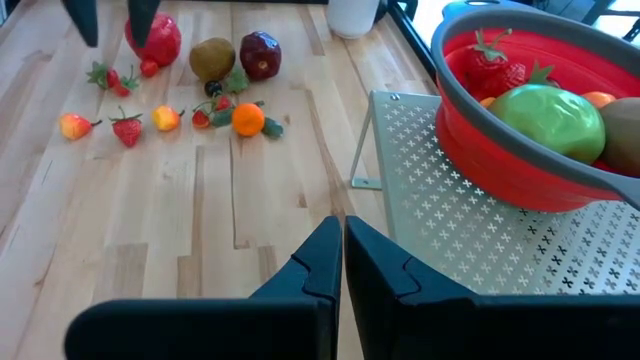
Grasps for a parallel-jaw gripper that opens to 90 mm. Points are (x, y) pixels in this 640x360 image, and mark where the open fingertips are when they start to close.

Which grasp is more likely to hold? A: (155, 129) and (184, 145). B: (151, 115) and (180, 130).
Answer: B

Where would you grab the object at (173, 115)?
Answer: [[147, 123], [184, 113]]

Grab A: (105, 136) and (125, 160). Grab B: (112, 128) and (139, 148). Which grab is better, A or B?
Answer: B

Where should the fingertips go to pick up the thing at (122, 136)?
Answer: [[109, 142], [152, 128]]

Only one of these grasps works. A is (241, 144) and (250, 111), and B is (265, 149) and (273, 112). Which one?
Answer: A

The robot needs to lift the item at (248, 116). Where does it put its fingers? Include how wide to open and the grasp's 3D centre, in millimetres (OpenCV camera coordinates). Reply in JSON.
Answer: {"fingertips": [[229, 125], [268, 127]], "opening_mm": 53, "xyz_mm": [-93, -73, 446]}

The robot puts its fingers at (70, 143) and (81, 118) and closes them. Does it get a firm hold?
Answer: Yes

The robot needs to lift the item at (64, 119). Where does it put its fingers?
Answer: [[55, 132], [97, 128]]

